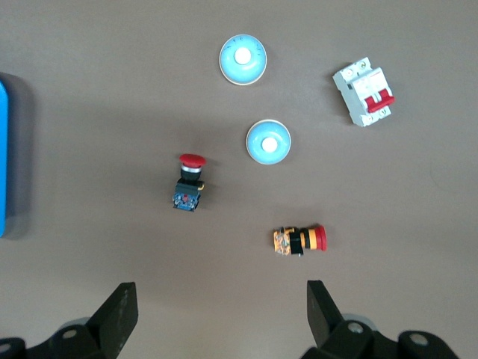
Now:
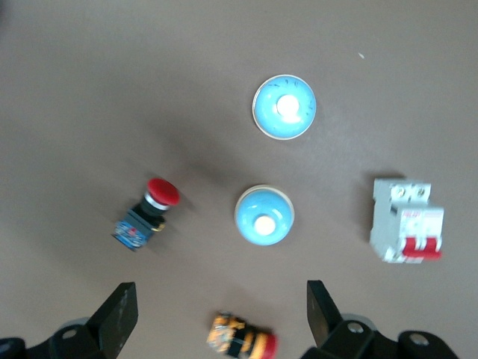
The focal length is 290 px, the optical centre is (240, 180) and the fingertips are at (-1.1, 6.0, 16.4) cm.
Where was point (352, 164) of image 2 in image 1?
[311, 74]
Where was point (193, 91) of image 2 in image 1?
[178, 83]
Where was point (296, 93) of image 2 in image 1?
[243, 44]
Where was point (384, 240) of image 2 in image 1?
[357, 113]
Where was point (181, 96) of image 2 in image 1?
[172, 90]
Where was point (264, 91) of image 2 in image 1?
[223, 56]
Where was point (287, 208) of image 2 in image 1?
[281, 127]
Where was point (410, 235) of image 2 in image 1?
[367, 96]
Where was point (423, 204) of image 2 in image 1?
[368, 72]
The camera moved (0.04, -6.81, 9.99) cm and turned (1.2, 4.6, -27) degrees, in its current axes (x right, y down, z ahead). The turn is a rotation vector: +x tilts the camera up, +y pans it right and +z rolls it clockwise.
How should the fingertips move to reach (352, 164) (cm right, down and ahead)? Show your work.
Same point in image 1: (311, 74)
Lens distortion: small
Without the rotation = (311, 74) rotated by (-1.2, -4.6, 27) degrees = (325, 120)
Parallax in y = 120 - 164 = -44 px
Pixels from centre = 120 - 180 = -60 px
Depth = (focal length × move down - pixels from centre × move ahead) / parallax = (290 × (-6.81) - (-60) × 9.99) / (-44) = (-1974.9 - (-599.4)) / (-44) = -1375.5 / (-44) = 31.3 cm
Right of the camera = (x - centre x) × depth / focal length = (352 - 240) × 31.3 / 290 = 12.1 cm
Down from the camera = (y - centre y) × depth / focal length = (164 - 180) × 31.3 / 290 = -1.7 cm
From the fingertips = (right, down, depth) - fingertips = (12.1, -1.7, 31.3) - (-1.1, 6.0, 16.4) = (13.2, -7.7, 14.9) cm
Between the fingers? no
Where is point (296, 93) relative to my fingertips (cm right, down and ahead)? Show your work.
Same point in image 1: (243, 44)
Lens distortion: small
Without the rotation = (243, 44) rotated by (-1.2, -4.6, 27) degrees = (280, 62)
Parallax in y = 62 - 93 = -31 px
Pixels from centre = 62 - 180 = -118 px
Depth = (focal length × move down - pixels from centre × move ahead) / parallax = (290 × (-6.81) - (-118) × 9.99) / (-31) = (-1974.9 - (-1178.82)) / (-31) = -796.08 / (-31) = 25.7 cm
Right of the camera = (x - centre x) × depth / focal length = (296 - 240) × 25.7 / 290 = 5.0 cm
Down from the camera = (y - centre y) × depth / focal length = (93 - 180) × 25.7 / 290 = -7.7 cm
From the fingertips = (right, down, depth) - fingertips = (5.0, -7.7, 25.7) - (-1.1, 6.0, 16.4) = (6.1, -13.7, 9.3) cm
Between the fingers? no
